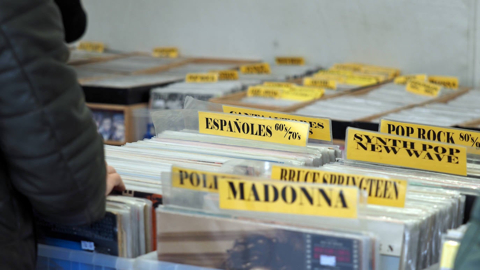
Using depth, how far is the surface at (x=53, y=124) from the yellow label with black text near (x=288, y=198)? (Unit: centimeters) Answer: Approximately 33.7 centimeters.
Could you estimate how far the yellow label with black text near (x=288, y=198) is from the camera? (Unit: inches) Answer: The depth is 46.7 inches.
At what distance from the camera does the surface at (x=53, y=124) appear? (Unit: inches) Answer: It's 44.6 inches away.
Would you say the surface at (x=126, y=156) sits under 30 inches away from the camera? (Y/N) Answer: N
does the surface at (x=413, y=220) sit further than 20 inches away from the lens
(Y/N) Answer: Y
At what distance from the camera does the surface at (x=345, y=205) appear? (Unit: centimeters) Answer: 116.9 centimeters or so.
